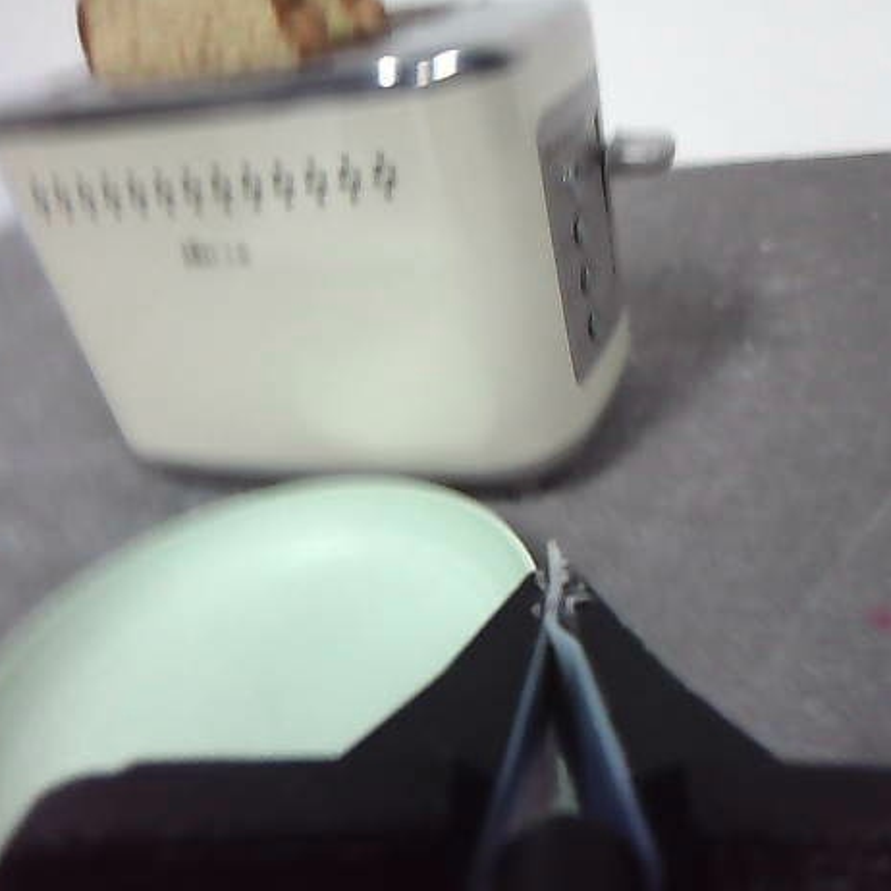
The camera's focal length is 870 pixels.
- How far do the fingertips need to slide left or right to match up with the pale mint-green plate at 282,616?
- left by 10.4 centimeters
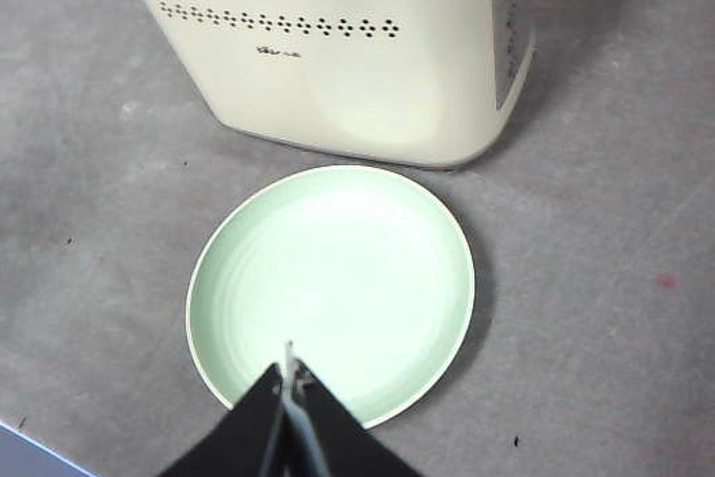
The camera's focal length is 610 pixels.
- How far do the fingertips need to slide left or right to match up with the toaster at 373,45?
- right by 4.9 centimeters
